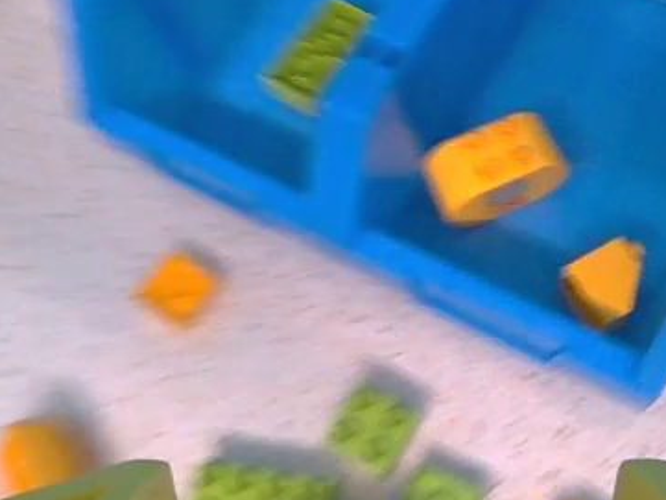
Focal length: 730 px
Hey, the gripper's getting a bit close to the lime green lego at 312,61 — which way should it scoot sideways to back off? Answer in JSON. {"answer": "right"}
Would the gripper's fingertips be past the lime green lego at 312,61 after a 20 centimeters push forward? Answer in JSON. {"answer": false}
